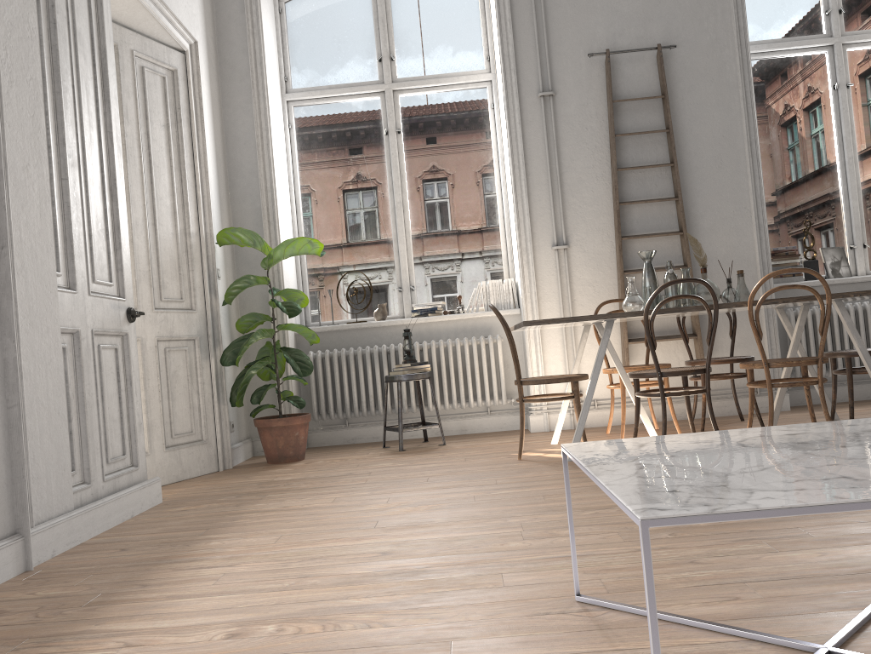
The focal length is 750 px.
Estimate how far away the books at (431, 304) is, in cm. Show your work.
Opposite edges: (412, 305), (446, 305)
Actual size: about 27.2 cm
Size in pixels = 446 - 412 = 34 px
Distance from the camera = focal length * actual size / size in pixels = 750 * 27.2 / 34 = 600.0 cm
